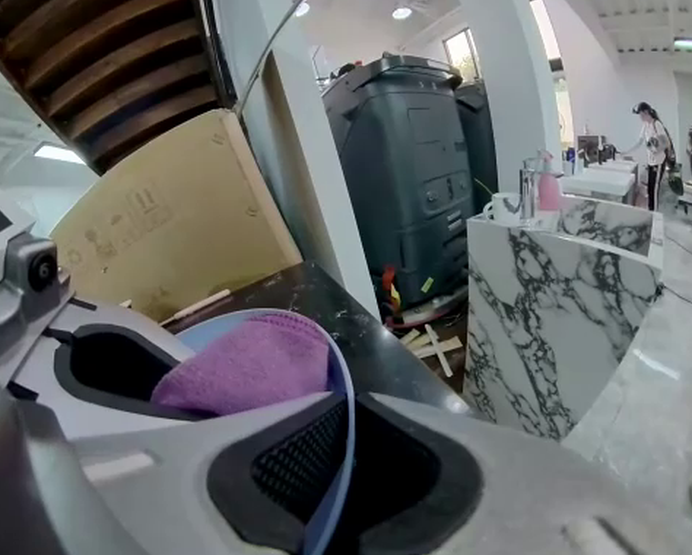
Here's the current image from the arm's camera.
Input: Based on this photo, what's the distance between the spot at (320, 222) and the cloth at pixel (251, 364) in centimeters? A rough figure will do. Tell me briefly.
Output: About 61 cm apart.
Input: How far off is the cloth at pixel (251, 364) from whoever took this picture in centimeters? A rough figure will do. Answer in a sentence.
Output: The depth is 10 cm.
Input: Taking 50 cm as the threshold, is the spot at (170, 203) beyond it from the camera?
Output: No
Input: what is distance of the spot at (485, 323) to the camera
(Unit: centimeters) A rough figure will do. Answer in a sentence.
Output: That's 62 cm.
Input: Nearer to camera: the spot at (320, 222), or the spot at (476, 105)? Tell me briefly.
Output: Looks like the spot at (320, 222).
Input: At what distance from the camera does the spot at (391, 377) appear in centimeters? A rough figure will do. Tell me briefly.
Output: Maybe 15 cm.
